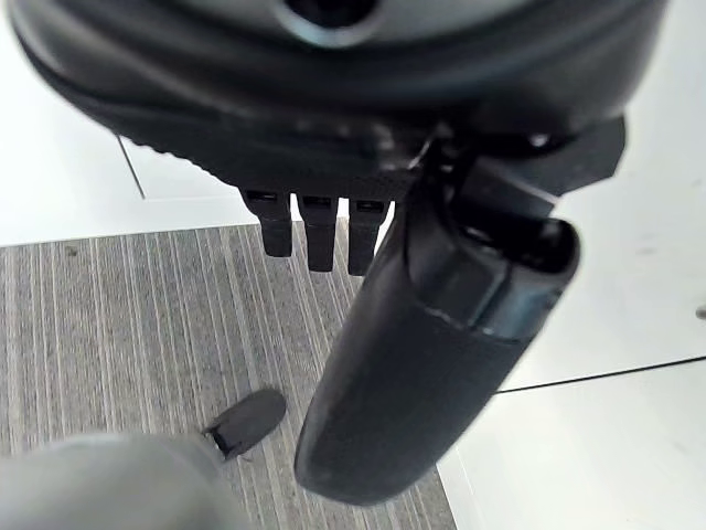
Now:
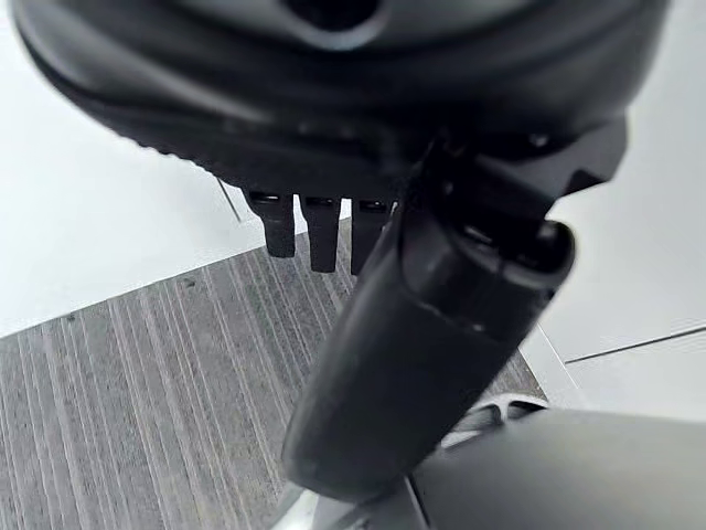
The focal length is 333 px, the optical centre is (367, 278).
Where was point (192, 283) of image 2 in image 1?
[74, 252]
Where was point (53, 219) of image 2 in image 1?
out of view
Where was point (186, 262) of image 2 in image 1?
[72, 228]
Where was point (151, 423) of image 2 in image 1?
out of view
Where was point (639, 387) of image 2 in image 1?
[493, 430]
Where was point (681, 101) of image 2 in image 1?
hidden
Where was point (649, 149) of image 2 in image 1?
hidden
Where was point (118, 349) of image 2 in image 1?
out of view
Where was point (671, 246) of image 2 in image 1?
hidden
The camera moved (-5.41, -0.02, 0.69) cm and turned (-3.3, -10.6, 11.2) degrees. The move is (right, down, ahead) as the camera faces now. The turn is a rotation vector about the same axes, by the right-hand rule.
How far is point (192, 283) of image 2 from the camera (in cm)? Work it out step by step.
In image 1: (74, 252)
Lens distortion: small
Without the rotation = (74, 252) rotated by (3.3, 10.6, -11.2) degrees = (167, 282)
Shift in x = 167 − 192 = -25 px
Pixels from centre = 167 − 367 = -200 px
Depth = (focal length × move right − pixels from centre × move ahead) ÷ shift = (333 × (-5.41) − (-200) × 0.69) ÷ (-25) = (-1801.53 − (-138)) ÷ (-25) = -1663.53 ÷ (-25) = 66.5 cm
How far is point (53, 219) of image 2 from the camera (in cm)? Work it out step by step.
In image 1: out of view, so can't triangulate
Depth by eye ≈ 42.7 cm
